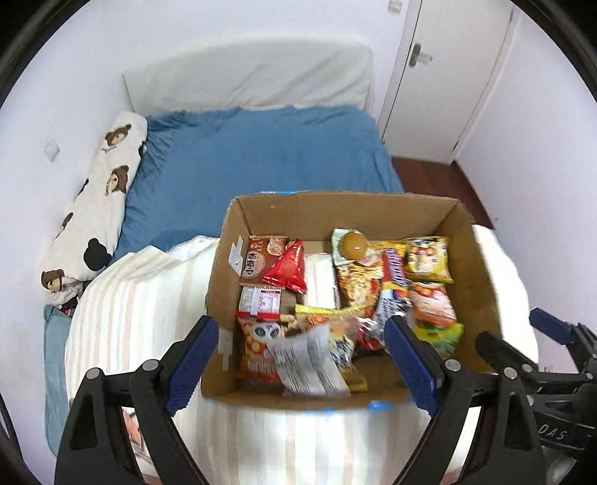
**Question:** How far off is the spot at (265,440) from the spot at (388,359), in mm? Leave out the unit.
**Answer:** 198

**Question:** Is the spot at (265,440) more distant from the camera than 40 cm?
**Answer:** No

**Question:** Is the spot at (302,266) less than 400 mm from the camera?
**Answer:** Yes

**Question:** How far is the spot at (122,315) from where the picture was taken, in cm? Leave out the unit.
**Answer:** 27.1

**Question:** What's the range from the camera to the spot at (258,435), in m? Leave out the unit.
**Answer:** 0.225

